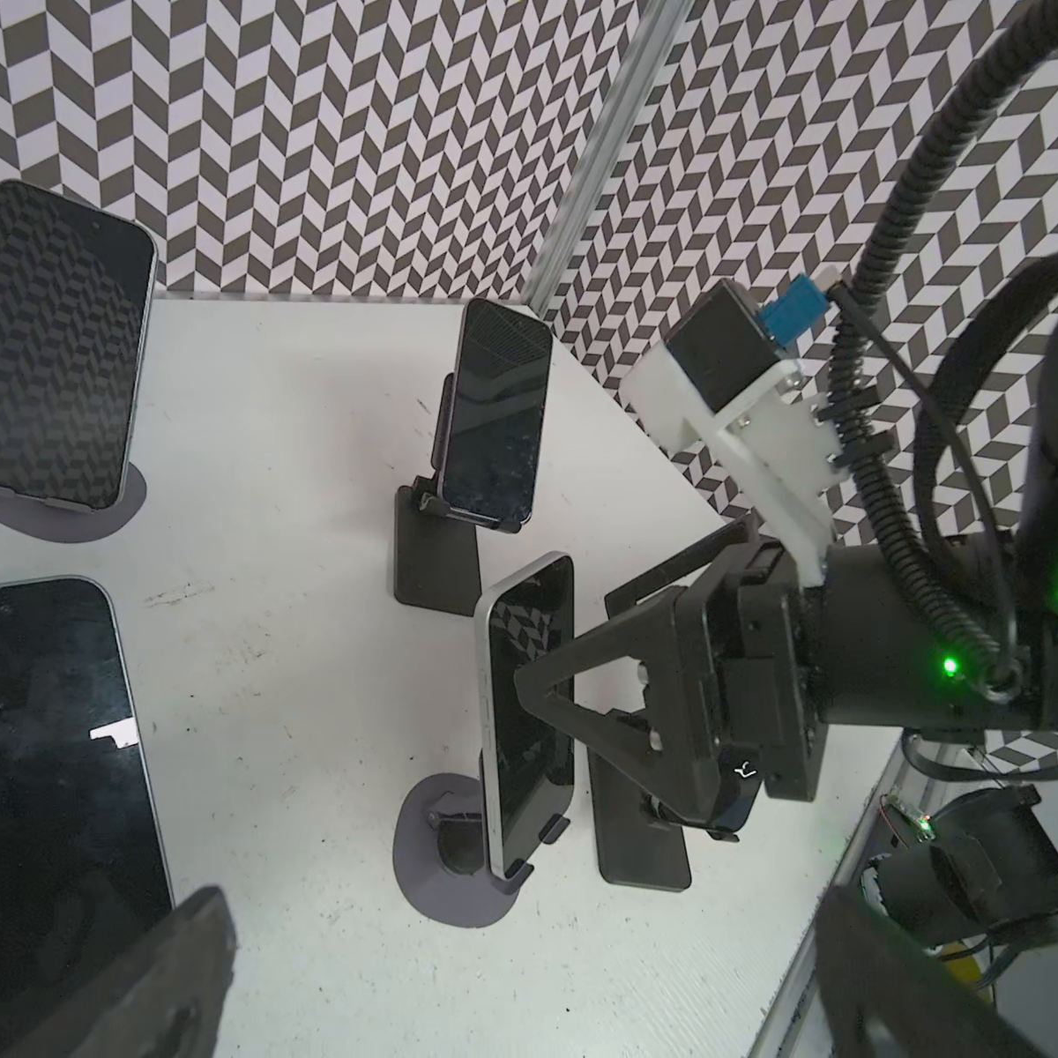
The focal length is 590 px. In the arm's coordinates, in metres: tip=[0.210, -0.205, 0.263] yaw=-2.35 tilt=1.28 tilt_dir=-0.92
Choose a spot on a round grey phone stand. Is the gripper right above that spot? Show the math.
Round grey phone stand: at (448, 879)
Where the gripper would land: below the picture
Gap right in the picture: about 0.084 m
Gap up in the picture: about 0.091 m
Picture right, in the arm's axes = (cos(yaw), sin(yaw)) = (cos(-2.35), sin(-2.35)) = (-0.703, -0.711)
Picture up, in the arm's axes = (-sin(yaw), cos(yaw)) = (0.711, -0.703)
Move = gap right * picture right + gap up * picture up = 0.084 * (-0.703, -0.711) + 0.091 * (0.711, -0.703) = (0.006, -0.124) m
New position = tip + move = (0.210, -0.205) + (0.006, -0.124) = (0.216, -0.329) m
Distance to move = sqrt(0.006^2 + (-0.124)^2) = 0.124 m
Lined up (within 0.02 m)? 0.124 >= 0.02, so no
